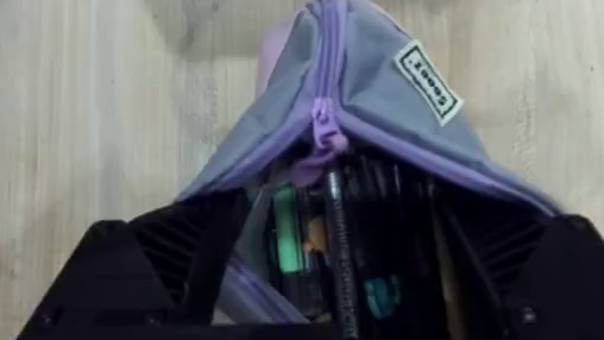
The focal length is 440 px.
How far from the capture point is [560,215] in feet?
0.53

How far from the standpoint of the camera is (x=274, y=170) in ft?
0.65

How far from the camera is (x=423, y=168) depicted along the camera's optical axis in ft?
0.57

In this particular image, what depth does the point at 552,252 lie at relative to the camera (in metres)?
0.15

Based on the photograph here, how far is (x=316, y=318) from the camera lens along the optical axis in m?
0.21

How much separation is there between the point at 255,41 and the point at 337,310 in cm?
15.9

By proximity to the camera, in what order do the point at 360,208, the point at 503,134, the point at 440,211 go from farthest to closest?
the point at 503,134 > the point at 360,208 > the point at 440,211

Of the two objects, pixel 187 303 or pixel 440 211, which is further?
pixel 440 211

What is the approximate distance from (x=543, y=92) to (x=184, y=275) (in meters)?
0.21

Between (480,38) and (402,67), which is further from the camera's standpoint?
(480,38)

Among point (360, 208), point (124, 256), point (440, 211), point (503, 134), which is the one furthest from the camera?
point (503, 134)

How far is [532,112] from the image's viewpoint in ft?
0.76

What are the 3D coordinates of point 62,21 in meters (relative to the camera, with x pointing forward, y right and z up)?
(0.278, -0.147, 0.091)

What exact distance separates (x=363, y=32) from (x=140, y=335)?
0.14 m

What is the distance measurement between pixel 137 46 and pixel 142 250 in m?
0.15

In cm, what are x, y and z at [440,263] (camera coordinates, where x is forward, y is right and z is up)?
(20.0, 6.5, -4.4)

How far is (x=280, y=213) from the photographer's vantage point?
0.22 metres

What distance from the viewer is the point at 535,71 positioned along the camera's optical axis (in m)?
0.23

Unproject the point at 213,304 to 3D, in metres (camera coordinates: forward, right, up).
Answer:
(0.171, -0.034, -0.052)

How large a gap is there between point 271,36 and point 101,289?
15.9 centimetres

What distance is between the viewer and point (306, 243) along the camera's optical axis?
0.21 m

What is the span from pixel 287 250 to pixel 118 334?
9.9 centimetres
